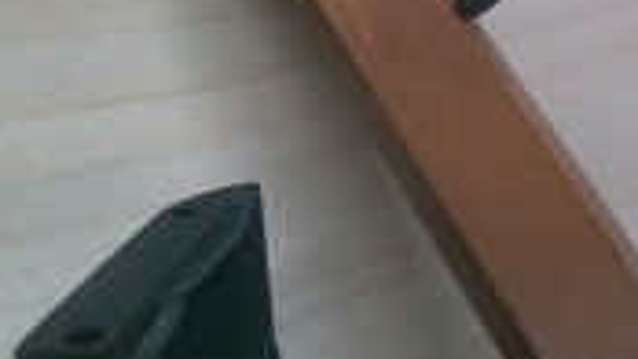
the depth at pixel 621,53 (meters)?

approximately 0.154 m

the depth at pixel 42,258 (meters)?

approximately 0.119 m

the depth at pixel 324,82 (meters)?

approximately 0.138 m

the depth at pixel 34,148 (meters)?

approximately 0.125 m

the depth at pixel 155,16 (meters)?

approximately 0.137 m

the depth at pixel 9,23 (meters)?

approximately 0.131 m

